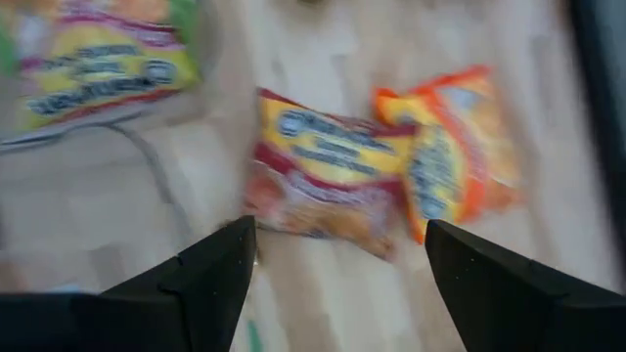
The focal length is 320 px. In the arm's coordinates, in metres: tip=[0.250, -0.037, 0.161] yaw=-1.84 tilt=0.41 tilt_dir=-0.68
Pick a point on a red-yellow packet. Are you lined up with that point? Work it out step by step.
Red-yellow packet: pixel (328, 176)
Where the gripper would land: (296, 203)
Error right in the image ≈ 0.022 m
Error up in the image ≈ 0.021 m
Image right, in the arm's axes = (cos(yaw), sin(yaw)) = (cos(-1.84), sin(-1.84)) = (-0.266, -0.964)
Image up, in the arm's axes = (-sin(yaw), cos(yaw)) = (0.964, -0.266)
Move = error right * image right + error up * image up = 0.022 * (-0.266, -0.964) + 0.021 * (0.964, -0.266) = (0.014, -0.027) m
Goal = tip + move = (0.250, -0.037) + (0.014, -0.027) = (0.264, -0.064) m
Distance to move = sqrt(0.014^2 + (-0.027)^2) = 0.030 m
Lined up (within 0.02 m)? 0.030 >= 0.02, so no
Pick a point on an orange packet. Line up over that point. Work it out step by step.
Orange packet: pixel (452, 152)
Where the gripper would land: (296, 203)
Error right in the image ≈ 0.136 m
Error up in the image ≈ 0.043 m
Image right, in the arm's axes = (cos(yaw), sin(yaw)) = (cos(-1.84), sin(-1.84)) = (-0.266, -0.964)
Image up, in the arm's axes = (-sin(yaw), cos(yaw)) = (0.964, -0.266)
Move = error right * image right + error up * image up = 0.136 * (-0.266, -0.964) + 0.043 * (0.964, -0.266) = (0.005, -0.143) m
Goal = tip + move = (0.250, -0.037) + (0.005, -0.143) = (0.255, -0.180) m
Distance to move = sqrt(0.005^2 + (-0.143)^2) = 0.143 m
Lined up before the move (within 0.02 m)? 0.143 >= 0.02, so no
